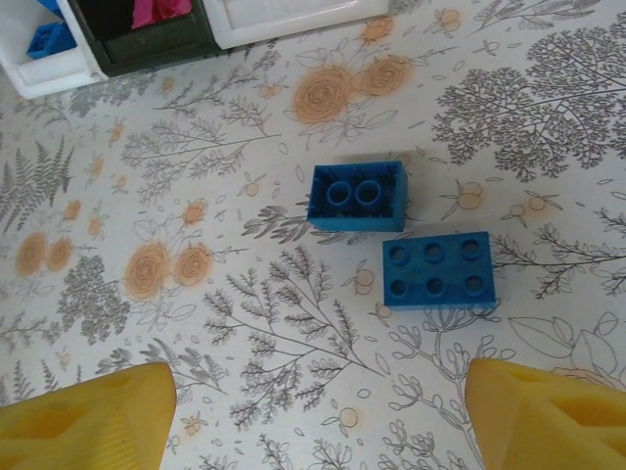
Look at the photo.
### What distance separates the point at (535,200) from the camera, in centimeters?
Around 18.1 cm

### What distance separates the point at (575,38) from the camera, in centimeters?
Around 19.5 cm

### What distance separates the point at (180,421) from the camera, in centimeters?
Around 22.4 cm

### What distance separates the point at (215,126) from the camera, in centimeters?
Around 28.6 cm

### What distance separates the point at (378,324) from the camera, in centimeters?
Around 19.4 cm

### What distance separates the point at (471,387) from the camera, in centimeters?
Around 9.2 cm

